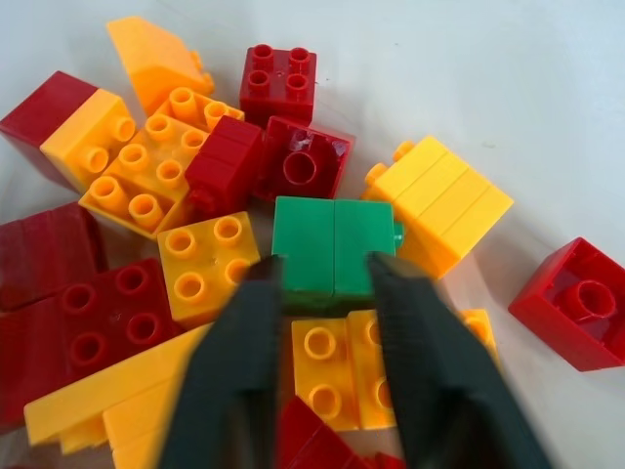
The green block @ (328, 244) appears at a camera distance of 11.4 centimetres.
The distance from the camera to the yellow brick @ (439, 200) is 12.4 centimetres.
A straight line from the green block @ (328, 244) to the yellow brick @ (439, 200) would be 4.0 centimetres long.
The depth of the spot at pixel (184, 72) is 14.9 centimetres.
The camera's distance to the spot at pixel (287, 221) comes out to 11.6 centimetres.
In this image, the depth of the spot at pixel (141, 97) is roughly 14.8 centimetres.
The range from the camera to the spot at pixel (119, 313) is 10.9 centimetres.
